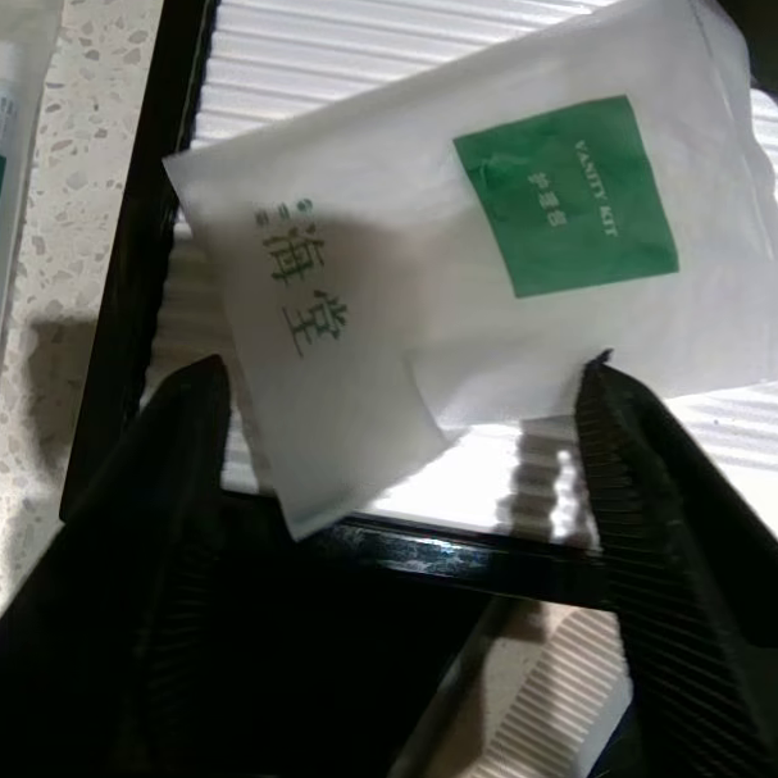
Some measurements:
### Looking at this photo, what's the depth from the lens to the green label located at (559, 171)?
The green label located at (559, 171) sits about 128 mm away.

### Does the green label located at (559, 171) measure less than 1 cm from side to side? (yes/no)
No.

